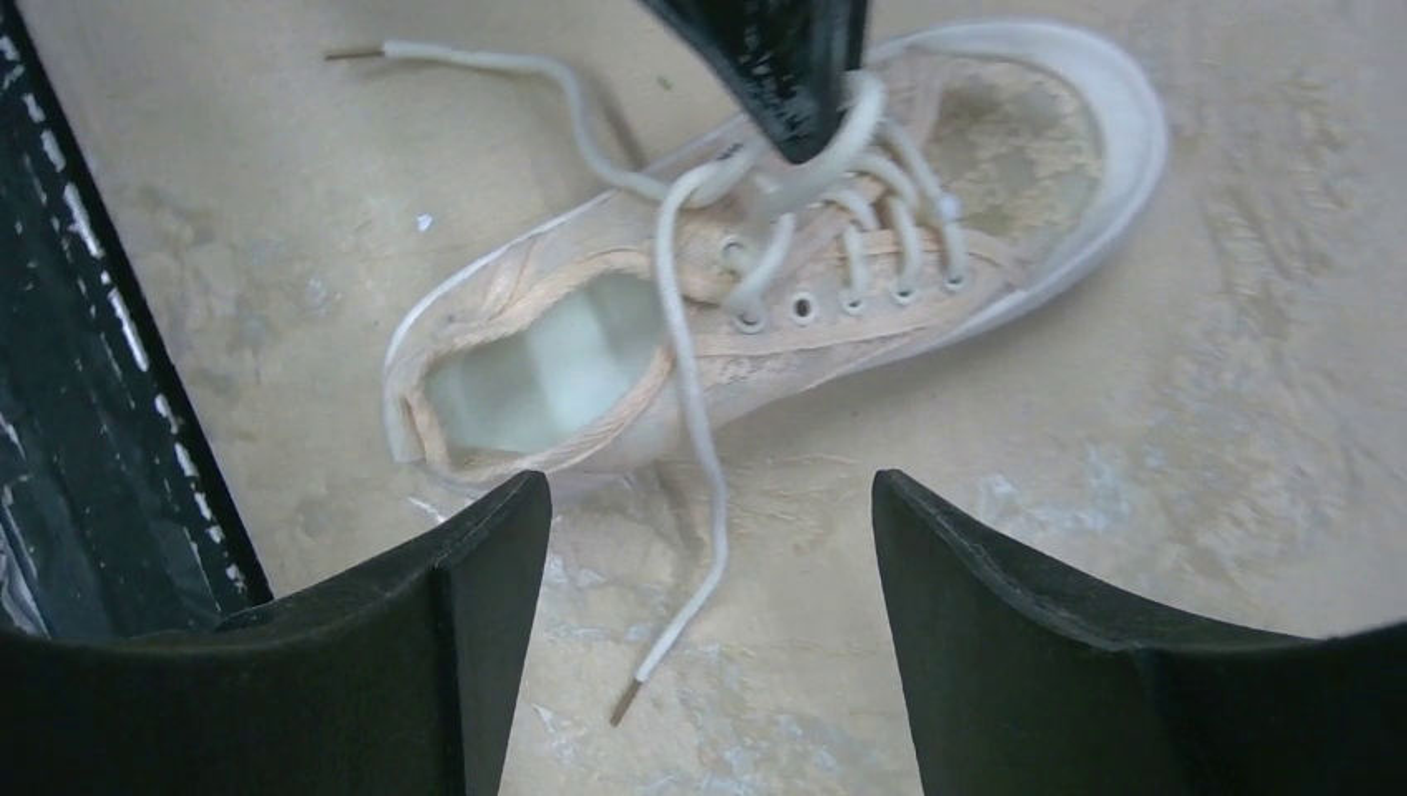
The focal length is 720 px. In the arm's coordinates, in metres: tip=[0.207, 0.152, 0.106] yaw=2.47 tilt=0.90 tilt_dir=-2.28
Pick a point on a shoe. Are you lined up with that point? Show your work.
Shoe: pixel (749, 277)
Where the gripper would land if lowered vertically: (698, 454)
Offset right in the image ≈ 0.010 m
Offset up in the image ≈ 0.048 m
Image right, in the arm's axes = (cos(yaw), sin(yaw)) = (cos(2.47), sin(2.47)) = (-0.783, 0.622)
Image up, in the arm's axes = (-sin(yaw), cos(yaw)) = (-0.622, -0.783)
Move = offset right × image right + offset up × image up = 0.010 × (-0.783, 0.622) + 0.048 × (-0.622, -0.783) = (-0.038, -0.031) m
Goal = tip + move = (0.207, 0.152) + (-0.038, -0.031) = (0.169, 0.121) m
Length of the move = √((-0.038)² + (-0.031)²) = 0.049 m
Lined up (within 0.02 m)? 0.049 ≥ 0.02, so no
